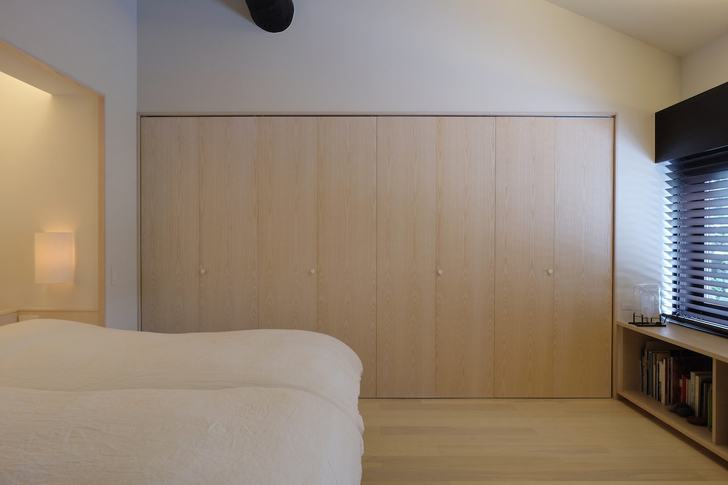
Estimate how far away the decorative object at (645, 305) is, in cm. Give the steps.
Edges: (647, 283), (647, 326)
Actual span ≈ 29.3 cm
Apparent span = 326 − 283 = 43 px
Focal length ≈ 490 px
Depth = focal length × actual span ÷ apparent span = 490 × 29.3 ÷ 43 = 333.9 cm
